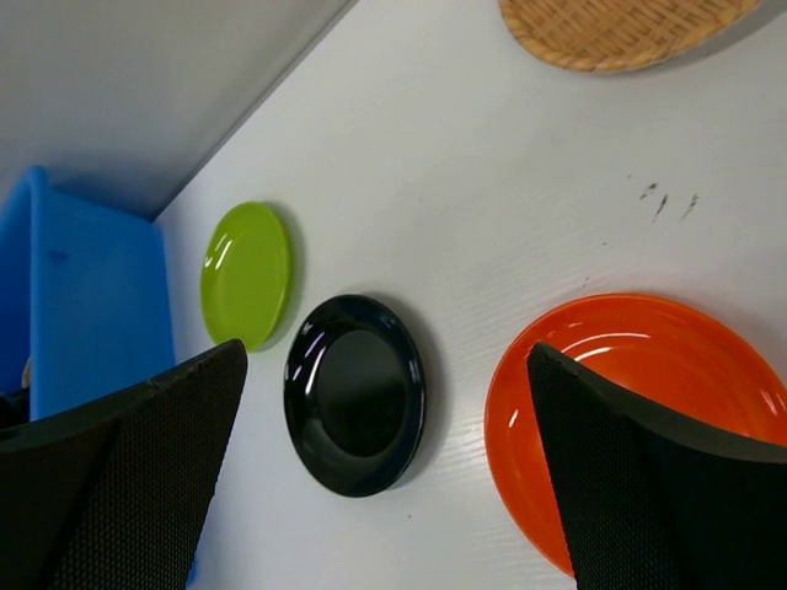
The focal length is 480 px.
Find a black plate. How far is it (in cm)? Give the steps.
Pixel: (353, 371)
Endpoints: (354, 295), (354, 495)
Apparent size = 495 - 295 = 200 px
Real size ~ 14.6 cm
Depth = focal length * real size / apparent size = 480 * 14.6 / 200 = 35.0 cm
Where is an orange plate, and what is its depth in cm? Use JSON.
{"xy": [654, 344], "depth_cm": 24.5}
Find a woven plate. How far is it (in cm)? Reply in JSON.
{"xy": [585, 36], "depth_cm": 27.6}
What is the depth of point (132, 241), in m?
0.58
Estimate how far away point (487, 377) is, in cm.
30.9
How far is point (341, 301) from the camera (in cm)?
37.5
